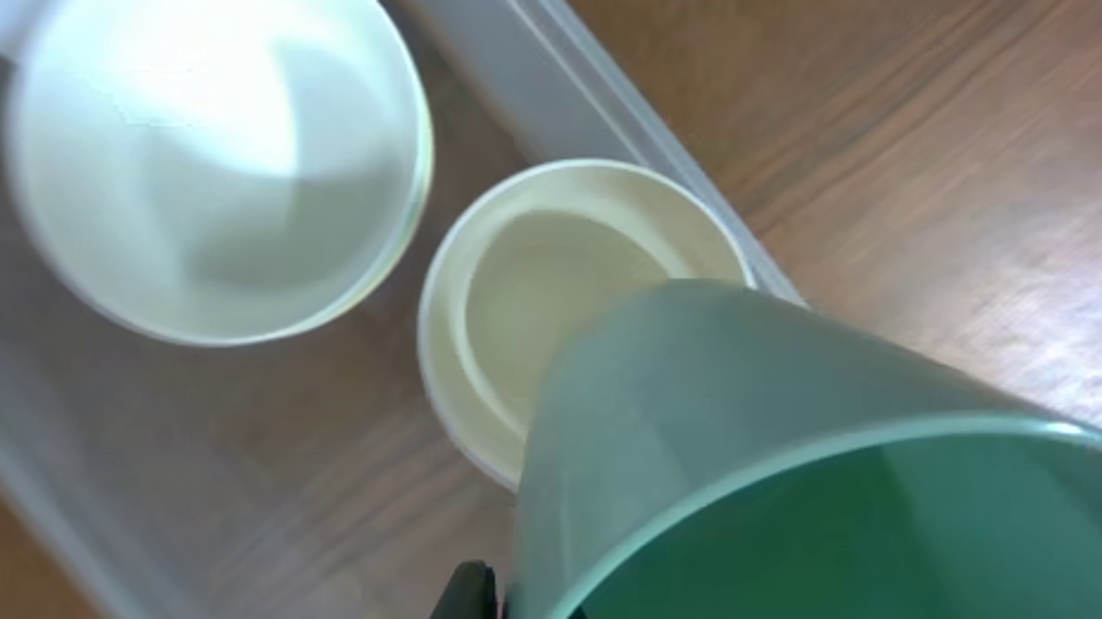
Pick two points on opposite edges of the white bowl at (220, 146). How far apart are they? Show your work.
Physical span ≈ 12.1 cm
Opposite edges: (19, 210), (409, 64)
Span in pixels = √((409 − 19)² + (210 − 64)²) = 416 px
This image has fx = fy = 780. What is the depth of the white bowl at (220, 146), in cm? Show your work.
Distance from the camera = focal length × physical span / span in pixels = 780 × 12.1 / 416 = 22.7 cm
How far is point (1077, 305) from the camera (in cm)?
30.0
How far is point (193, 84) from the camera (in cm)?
23.5
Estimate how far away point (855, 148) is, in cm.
29.7
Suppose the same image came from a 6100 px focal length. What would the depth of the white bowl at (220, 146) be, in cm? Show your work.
Distance from the camera = focal length × physical span / span in pixels = 6100 × 12.1 / 416 = 177.4 cm
